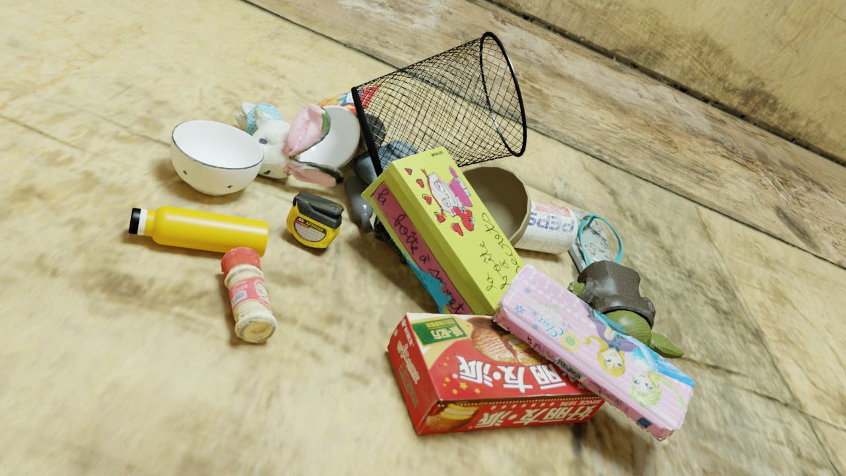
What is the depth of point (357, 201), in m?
0.85
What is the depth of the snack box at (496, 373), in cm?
67.5
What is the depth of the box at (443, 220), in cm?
77.5
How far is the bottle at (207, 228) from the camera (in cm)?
68.1
